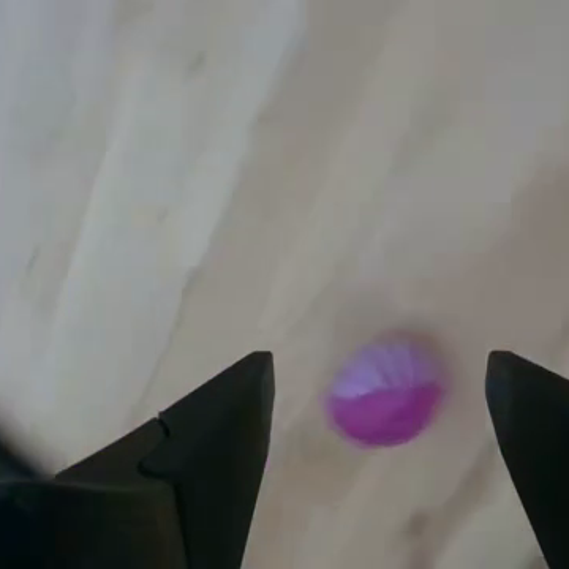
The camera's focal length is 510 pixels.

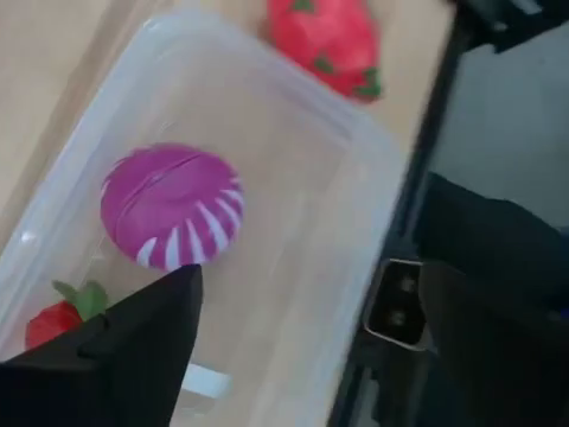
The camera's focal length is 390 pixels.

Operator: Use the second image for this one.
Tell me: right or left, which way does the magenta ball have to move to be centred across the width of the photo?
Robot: right
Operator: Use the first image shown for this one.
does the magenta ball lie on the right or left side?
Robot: right
